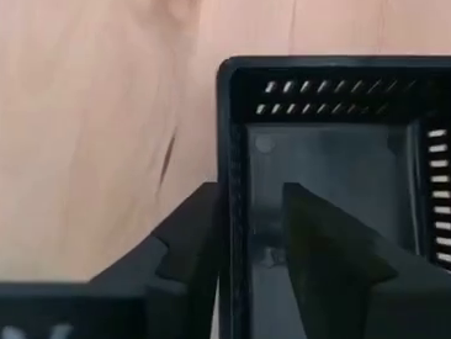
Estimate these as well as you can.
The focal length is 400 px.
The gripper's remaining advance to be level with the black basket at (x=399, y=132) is 88 millimeters.
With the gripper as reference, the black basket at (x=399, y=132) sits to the right.
